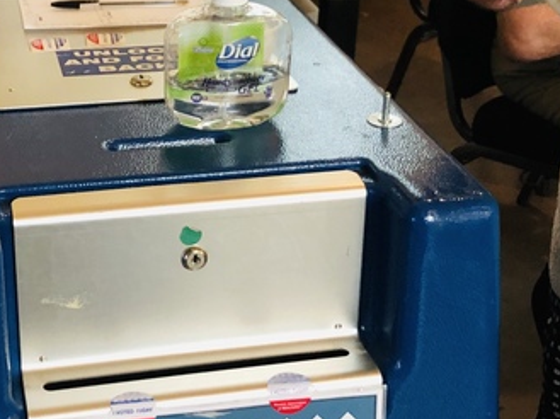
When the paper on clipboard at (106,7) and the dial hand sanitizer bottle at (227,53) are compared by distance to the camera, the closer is the dial hand sanitizer bottle.
